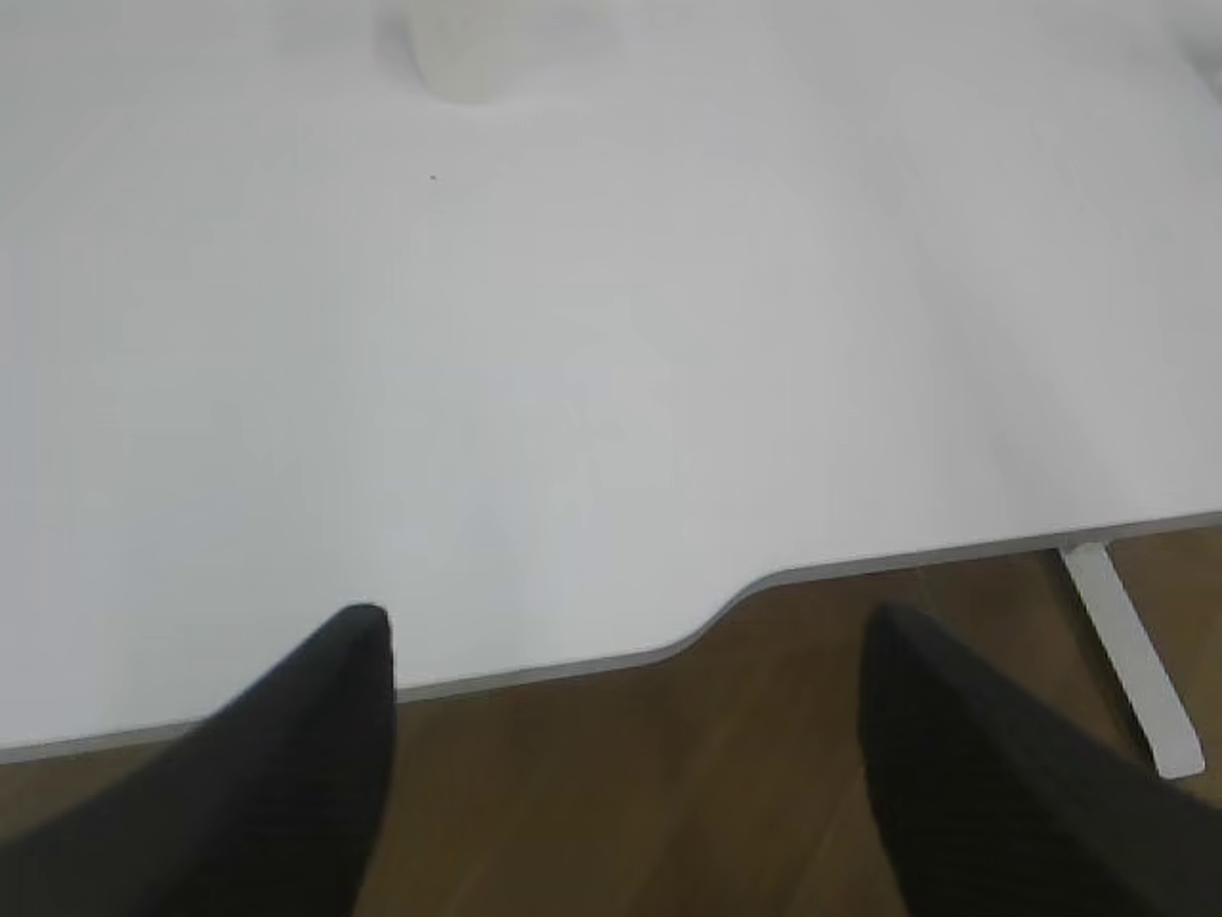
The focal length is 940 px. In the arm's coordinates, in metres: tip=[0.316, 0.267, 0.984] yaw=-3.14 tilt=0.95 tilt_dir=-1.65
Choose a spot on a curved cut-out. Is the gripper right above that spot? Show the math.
Curved cut-out: at (726, 608)
Where the gripper would land: (537, 904)
Offset right in the image ≈ 0.071 m
Offset up in the image ≈ 0.108 m
Image right, in the arm's axes = (cos(yaw), sin(yaw)) = (cos(-3.14), sin(-3.14)) = (-1.000, -0.002)
Image up, in the arm's axes = (-sin(yaw), cos(yaw)) = (0.002, -1.000)
Move = offset right × image right + offset up × image up = 0.071 × (-1.000, -0.002) + 0.108 × (0.002, -1.000) = (-0.071, -0.108) m
Goal = tip + move = (0.316, 0.267) + (-0.071, -0.108) = (0.245, 0.159) m
Length of the move = √((-0.071)² + (-0.108)²) = 0.129 m
Lined up (within 0.02 m)? 0.129 ≥ 0.02, so no
